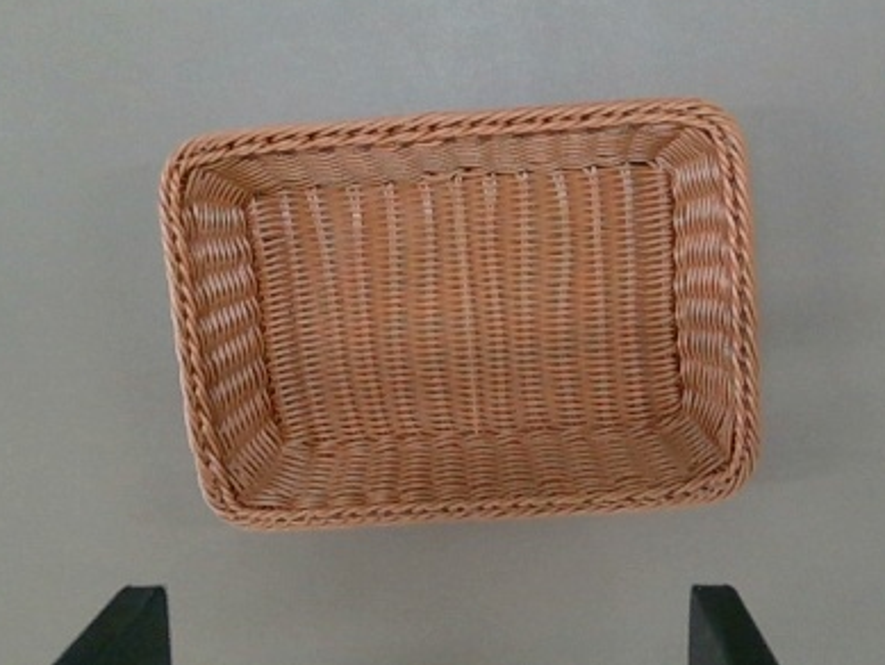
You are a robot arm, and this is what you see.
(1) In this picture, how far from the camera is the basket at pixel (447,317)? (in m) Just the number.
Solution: 0.581
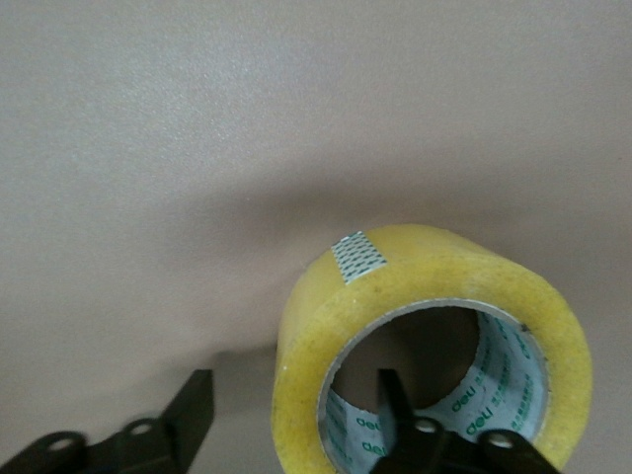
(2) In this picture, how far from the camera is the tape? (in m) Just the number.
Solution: 0.114
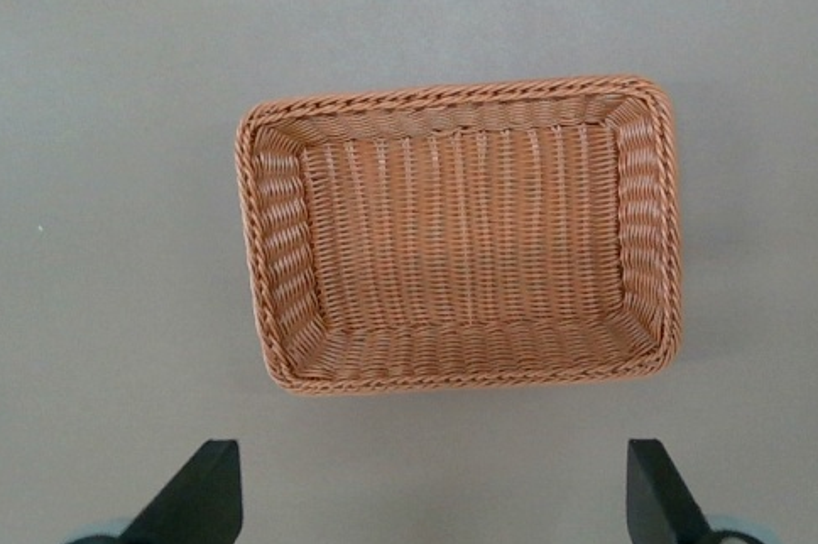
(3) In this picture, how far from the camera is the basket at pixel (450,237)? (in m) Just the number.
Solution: 0.579
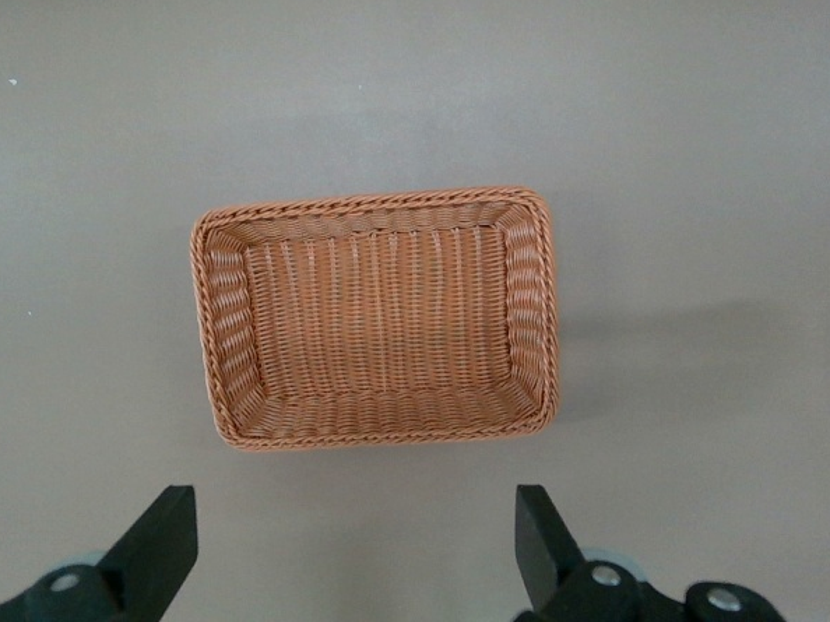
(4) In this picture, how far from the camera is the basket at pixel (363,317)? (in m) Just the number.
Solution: 0.581
